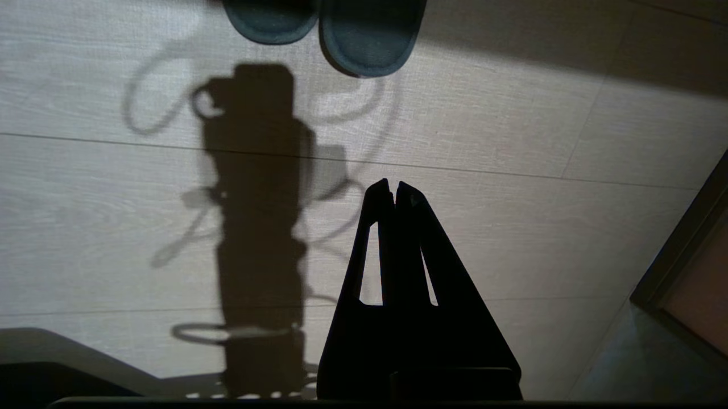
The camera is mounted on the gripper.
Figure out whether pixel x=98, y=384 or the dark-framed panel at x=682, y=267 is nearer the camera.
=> pixel x=98, y=384
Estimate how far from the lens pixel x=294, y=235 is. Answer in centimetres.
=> ~40.6 centimetres
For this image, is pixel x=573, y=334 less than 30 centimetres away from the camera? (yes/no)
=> no
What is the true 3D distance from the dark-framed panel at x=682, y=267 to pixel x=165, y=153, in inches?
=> ~28.7 inches
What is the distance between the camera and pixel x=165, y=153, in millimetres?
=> ~332 millimetres
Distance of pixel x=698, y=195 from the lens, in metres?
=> ~0.535 metres
